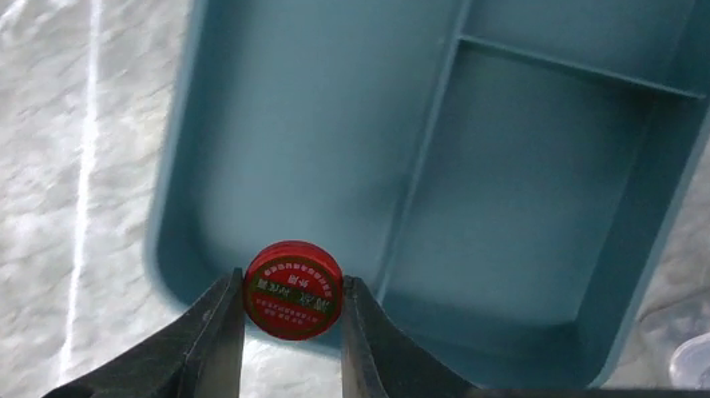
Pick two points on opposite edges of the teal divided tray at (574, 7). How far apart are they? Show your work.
Real size: about 15.3 cm
Edges: (187, 52), (699, 153)
Size in pixels = sqrt((699 - 187)^2 + (153 - 52)^2) = 522 px
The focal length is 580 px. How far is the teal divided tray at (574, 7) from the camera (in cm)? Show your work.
Depth = focal length * real size / size in pixels = 580 * 15.3 / 522 = 17.0 cm
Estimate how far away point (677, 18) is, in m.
0.185
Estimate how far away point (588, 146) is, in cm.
19.7
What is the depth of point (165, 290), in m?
0.186
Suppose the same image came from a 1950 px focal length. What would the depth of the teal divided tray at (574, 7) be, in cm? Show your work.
Depth = focal length * real size / size in pixels = 1950 * 15.3 / 522 = 57.2 cm
